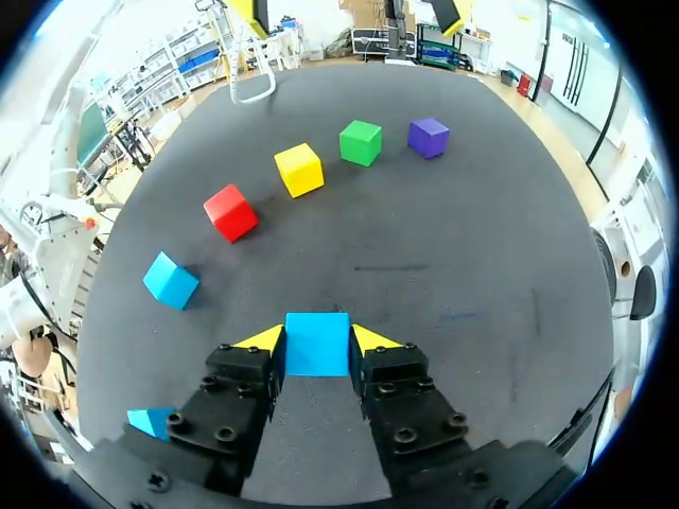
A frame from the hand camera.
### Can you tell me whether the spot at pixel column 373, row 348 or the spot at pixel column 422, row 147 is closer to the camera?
the spot at pixel column 373, row 348

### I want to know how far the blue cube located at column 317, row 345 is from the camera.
97 mm

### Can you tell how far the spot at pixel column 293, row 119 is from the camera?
263 mm

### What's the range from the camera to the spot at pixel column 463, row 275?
139 mm

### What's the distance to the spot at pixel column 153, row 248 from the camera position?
187 mm

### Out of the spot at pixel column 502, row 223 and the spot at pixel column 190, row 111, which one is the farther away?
the spot at pixel column 190, row 111

